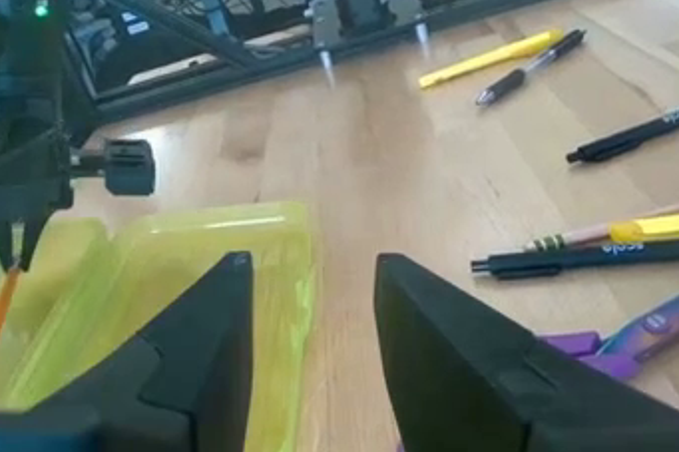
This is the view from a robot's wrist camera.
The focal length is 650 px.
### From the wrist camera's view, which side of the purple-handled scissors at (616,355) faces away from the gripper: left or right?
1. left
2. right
2

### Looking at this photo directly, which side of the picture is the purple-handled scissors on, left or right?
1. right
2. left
1

